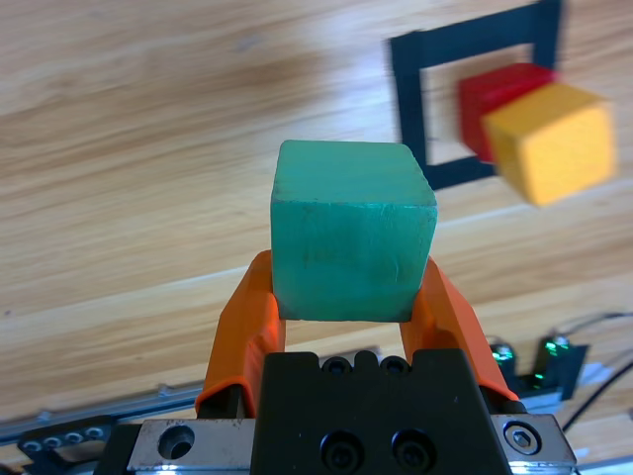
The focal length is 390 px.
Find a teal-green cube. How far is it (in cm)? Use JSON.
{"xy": [352, 229], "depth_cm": 10.1}
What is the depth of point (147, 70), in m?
0.218
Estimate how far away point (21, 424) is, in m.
0.364
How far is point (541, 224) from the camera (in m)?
0.294
